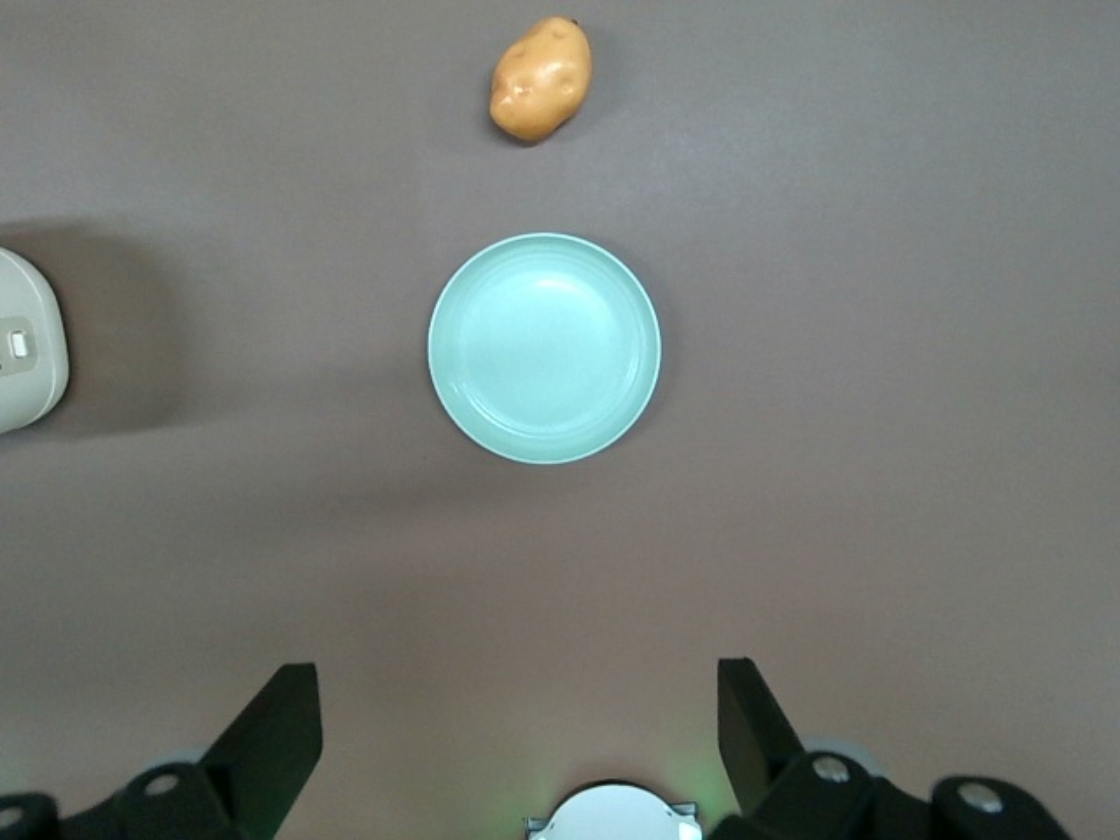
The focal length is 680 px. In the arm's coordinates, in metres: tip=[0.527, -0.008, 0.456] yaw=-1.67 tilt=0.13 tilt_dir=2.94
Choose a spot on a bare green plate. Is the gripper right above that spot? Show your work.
Bare green plate: at (543, 349)
Spot straight below the gripper: (564, 352)
Error right in the picture ≈ -0.019 m
Error up in the picture ≈ 0.004 m
Picture right, in the arm's axes = (cos(yaw), sin(yaw)) = (cos(-1.67), sin(-1.67)) = (-0.099, -0.995)
Picture up, in the arm's axes = (-sin(yaw), cos(yaw)) = (0.995, -0.099)
Move = error right * picture right + error up * picture up = -0.019 * (-0.099, -0.995) + 0.004 * (0.995, -0.099) = (0.006, 0.019) m
New position = tip + move = (0.527, -0.008) + (0.006, 0.019) = (0.533, 0.011) m
Distance to move = sqrt(0.006^2 + 0.019^2) = 0.01992 m
Lined up (within 0.02 m)? 0.01992 < 0.02, so yes
